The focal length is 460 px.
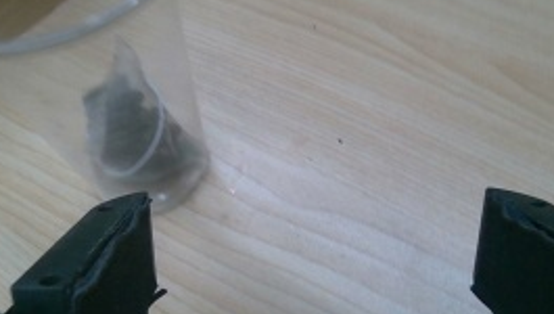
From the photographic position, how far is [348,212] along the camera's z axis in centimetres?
17.6

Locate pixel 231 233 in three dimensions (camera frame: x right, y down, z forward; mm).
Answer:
(-18, 30, 175)

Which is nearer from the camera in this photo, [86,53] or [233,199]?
[86,53]

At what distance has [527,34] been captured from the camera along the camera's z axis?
228mm

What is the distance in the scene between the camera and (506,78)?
211mm

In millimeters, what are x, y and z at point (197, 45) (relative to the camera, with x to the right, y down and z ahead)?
(-41, -58, 241)

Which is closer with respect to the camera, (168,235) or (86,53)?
(86,53)

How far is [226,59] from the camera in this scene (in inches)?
9.16

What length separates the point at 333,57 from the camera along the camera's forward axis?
0.228 metres

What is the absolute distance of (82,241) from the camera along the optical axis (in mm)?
76

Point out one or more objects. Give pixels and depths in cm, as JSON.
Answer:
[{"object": "cup", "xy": [61, 59], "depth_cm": 10.6}]

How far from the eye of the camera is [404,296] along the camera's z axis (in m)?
0.155

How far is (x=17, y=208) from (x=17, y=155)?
29mm

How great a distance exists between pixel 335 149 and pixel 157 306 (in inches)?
3.73

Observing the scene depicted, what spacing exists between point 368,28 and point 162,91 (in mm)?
140

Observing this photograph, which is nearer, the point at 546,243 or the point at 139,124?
the point at 546,243

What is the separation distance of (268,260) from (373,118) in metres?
0.080

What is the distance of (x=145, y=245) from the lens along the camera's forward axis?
3.60 inches
